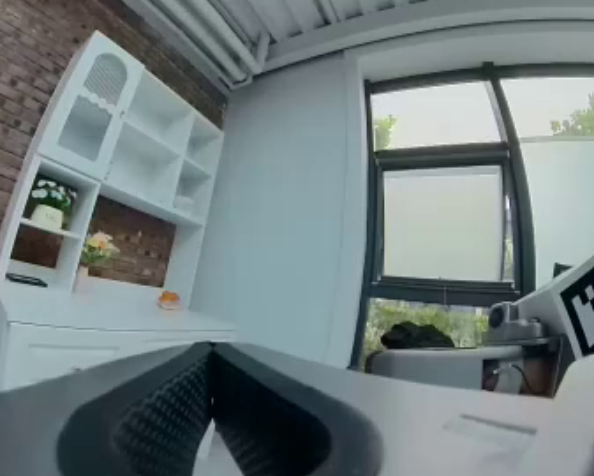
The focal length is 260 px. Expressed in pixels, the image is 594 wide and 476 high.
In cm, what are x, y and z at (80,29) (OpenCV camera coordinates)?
(-111.3, -118.5, 88.2)

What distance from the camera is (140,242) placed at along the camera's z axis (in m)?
1.433

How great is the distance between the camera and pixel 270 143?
1.914 meters

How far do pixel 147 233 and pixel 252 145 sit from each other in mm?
1046

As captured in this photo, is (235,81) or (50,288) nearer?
(50,288)

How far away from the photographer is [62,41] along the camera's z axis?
80.8 cm

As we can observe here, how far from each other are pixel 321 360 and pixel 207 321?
64.6cm

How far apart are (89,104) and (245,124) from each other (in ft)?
4.575

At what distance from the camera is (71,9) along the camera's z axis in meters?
0.802

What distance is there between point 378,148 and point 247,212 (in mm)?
1057

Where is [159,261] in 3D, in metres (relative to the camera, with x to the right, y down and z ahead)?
(-0.888, 0.172, 1.587)

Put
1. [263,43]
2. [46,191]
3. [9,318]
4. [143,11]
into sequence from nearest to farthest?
[9,318], [46,191], [143,11], [263,43]

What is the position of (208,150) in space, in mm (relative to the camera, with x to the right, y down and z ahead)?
(-567, -587, 1644)

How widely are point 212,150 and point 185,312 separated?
3.438 feet

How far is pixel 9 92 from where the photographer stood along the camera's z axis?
62.6cm

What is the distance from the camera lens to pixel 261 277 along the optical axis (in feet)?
5.424

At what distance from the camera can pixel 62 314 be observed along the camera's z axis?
0.561 metres

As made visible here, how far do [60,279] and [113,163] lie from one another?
0.684m

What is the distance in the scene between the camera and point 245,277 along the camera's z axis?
1682mm

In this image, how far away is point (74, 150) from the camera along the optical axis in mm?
793

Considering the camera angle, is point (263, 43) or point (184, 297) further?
point (263, 43)

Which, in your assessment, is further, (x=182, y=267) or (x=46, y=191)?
(x=182, y=267)

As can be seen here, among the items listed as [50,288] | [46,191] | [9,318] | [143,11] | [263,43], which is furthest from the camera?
[263,43]
